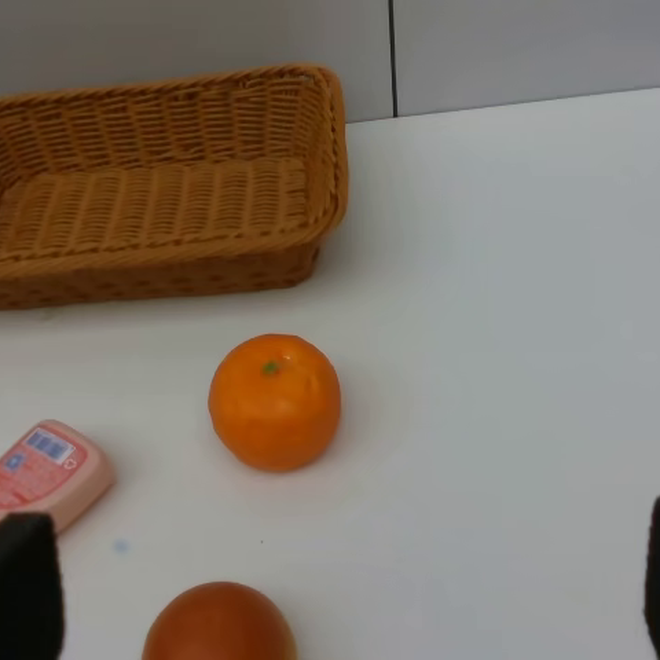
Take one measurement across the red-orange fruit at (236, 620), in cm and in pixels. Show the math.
Real size ≈ 5.5 cm
Edge pixels: (154, 620), (286, 620)
Size in pixels = 286 - 154 = 132 px
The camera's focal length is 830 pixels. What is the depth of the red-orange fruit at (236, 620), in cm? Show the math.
Depth = focal length * real size / size in pixels = 830 * 5.5 / 132 = 34.6 cm
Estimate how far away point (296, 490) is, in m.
0.44
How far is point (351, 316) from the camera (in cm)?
52.8
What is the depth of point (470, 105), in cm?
67.2
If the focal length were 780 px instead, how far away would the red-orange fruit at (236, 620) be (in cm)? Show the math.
Depth = focal length * real size / size in pixels = 780 * 5.5 / 132 = 32.5 cm
